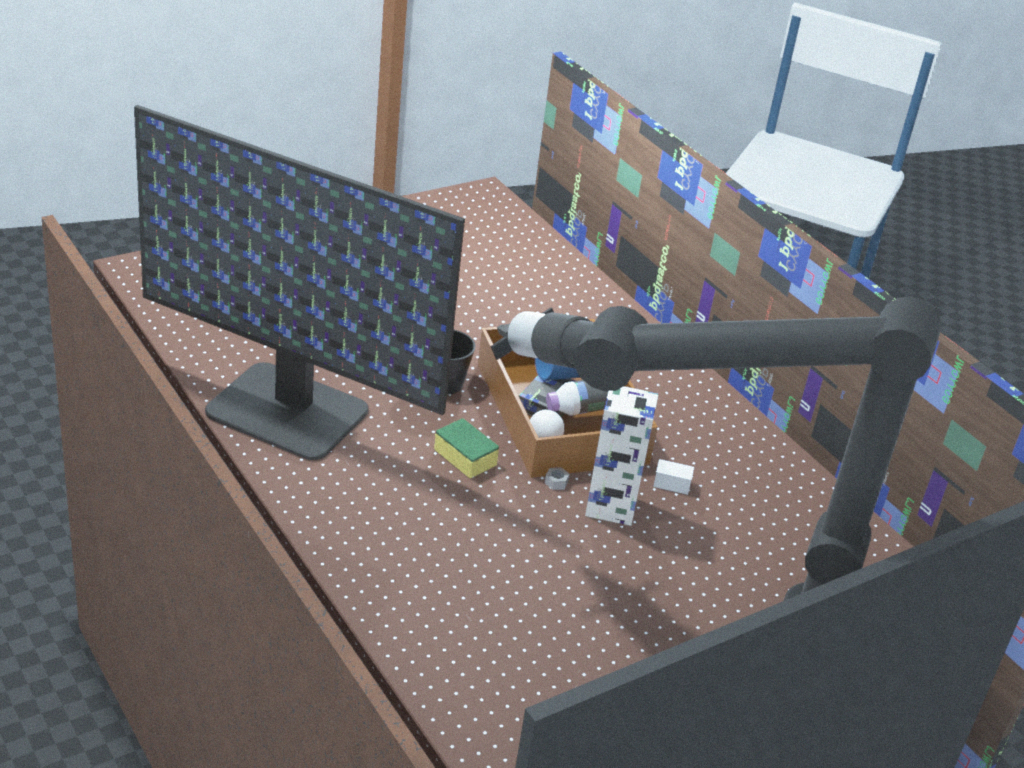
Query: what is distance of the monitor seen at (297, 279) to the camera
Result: 2.22 m
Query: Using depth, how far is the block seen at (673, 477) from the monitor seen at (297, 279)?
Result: 0.65 m
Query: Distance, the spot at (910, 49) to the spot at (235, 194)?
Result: 2.50 m
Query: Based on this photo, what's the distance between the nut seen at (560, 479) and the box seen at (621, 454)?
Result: 0.15 m
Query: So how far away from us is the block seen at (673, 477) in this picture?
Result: 2.31 m
